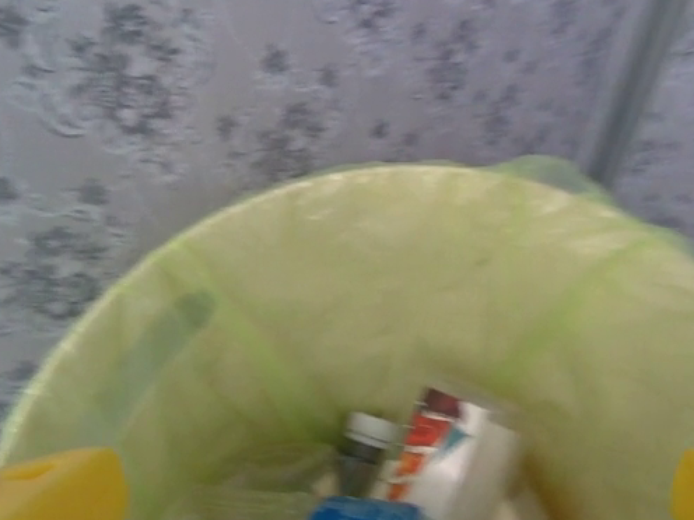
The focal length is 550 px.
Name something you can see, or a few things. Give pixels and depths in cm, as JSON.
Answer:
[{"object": "red-and-white labelled bottle", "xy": [445, 448], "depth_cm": 27.4}]

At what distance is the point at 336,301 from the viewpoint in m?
0.287

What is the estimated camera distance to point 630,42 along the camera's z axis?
44.7cm

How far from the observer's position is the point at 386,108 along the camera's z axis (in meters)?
0.302

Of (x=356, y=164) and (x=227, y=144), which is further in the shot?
(x=356, y=164)

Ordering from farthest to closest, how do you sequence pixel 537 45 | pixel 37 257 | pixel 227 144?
pixel 537 45 > pixel 227 144 > pixel 37 257

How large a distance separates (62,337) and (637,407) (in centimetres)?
26.0

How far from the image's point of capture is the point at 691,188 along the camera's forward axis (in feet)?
1.651

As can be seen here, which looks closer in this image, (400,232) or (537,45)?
(400,232)

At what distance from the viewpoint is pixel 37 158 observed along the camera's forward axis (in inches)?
7.74

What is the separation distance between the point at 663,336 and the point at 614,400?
0.184ft

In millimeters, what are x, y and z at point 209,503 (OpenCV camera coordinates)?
(-64, 114, 258)

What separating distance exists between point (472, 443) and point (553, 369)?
0.200ft

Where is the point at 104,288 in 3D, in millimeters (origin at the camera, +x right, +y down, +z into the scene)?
(-105, 13, 247)

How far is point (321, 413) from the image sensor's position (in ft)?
1.158

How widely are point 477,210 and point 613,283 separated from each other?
6.6 centimetres

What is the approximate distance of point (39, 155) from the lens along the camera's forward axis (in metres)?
0.197

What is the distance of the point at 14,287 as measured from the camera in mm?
219
